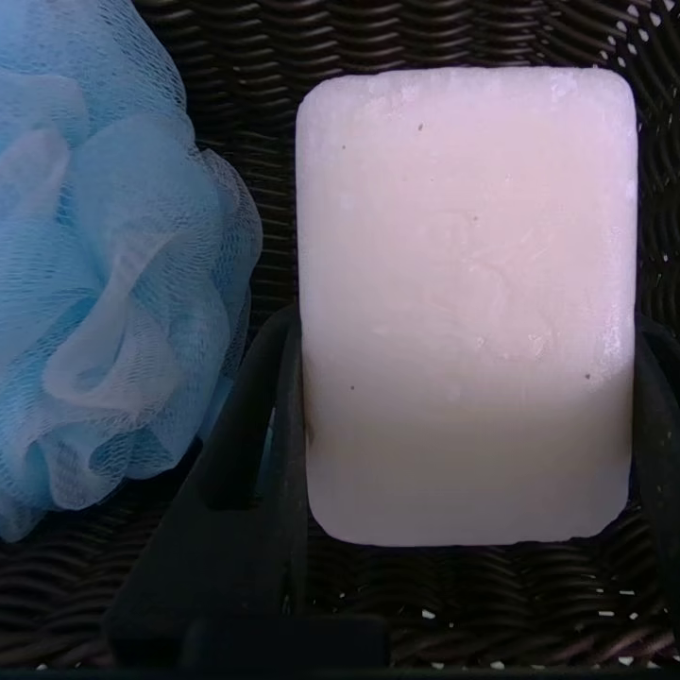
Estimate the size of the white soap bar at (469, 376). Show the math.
Physical size ≈ 8.7 cm
Opposite edges: (464, 69), (472, 543)
Apparent size = sqrt((472 - 464)^2 + (543 - 69)^2) = 474 px
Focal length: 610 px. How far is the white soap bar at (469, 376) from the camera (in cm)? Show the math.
Depth = focal length * physical size / apparent size = 610 * 8.7 / 474 = 11.2 cm
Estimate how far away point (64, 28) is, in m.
0.129
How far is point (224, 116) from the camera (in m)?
0.226
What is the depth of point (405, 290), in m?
0.109
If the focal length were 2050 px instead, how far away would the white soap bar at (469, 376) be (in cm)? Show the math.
Depth = focal length * physical size / apparent size = 2050 * 8.7 / 474 = 37.6 cm
